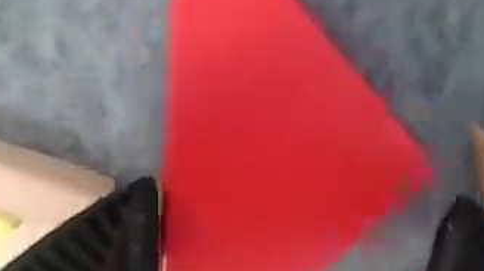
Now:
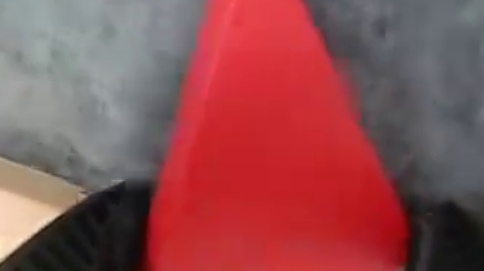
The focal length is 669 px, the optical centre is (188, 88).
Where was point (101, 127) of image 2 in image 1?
[104, 114]
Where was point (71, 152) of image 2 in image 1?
[79, 139]
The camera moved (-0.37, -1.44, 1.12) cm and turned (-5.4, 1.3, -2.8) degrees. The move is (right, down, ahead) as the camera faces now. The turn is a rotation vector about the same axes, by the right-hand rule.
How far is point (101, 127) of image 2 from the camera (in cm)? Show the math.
In image 1: (104, 114)
Lens distortion: small
Corrected for the turn = (104, 114) rotated by (5.4, -1.3, 2.8) degrees = (89, 46)
Shift in y = 46 - 127 = -81 px
Pixels from centre = 46 - 88 = -42 px
Depth = (focal length × move down - pixels from centre × move ahead) / shift = (669 × (-1.44) - (-42) × 1.12) / (-81) = (-963.36 - (-47.04)) / (-81) = -916.32 / (-81) = 11.3 cm
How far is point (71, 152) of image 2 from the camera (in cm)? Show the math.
In image 1: (79, 139)
Lens distortion: small
Corrected for the turn = (79, 139) rotated by (5.4, -1.3, 2.8) degrees = (63, 70)
Shift in y = 70 - 152 = -82 px
Pixels from centre = 70 - 88 = -18 px
Depth = (focal length × move down - pixels from centre × move ahead) / shift = (669 × (-1.44) - (-18) × 1.12) / (-82) = (-963.36 - (-20.16)) / (-82) = -943.2 / (-82) = 11.5 cm
